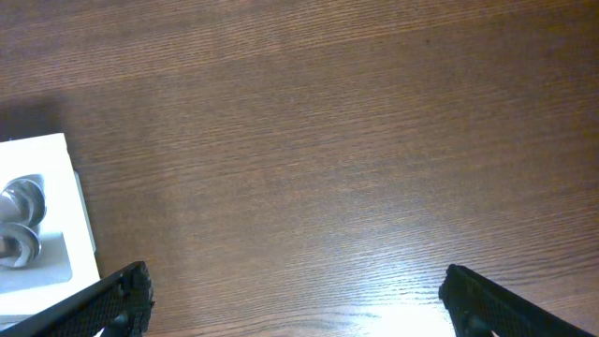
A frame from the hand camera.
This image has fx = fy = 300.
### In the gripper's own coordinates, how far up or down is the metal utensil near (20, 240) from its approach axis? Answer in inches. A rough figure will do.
Down: 3 inches.

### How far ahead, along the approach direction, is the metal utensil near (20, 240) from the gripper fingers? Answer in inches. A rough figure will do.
~5 inches.

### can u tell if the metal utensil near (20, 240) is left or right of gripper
Left.

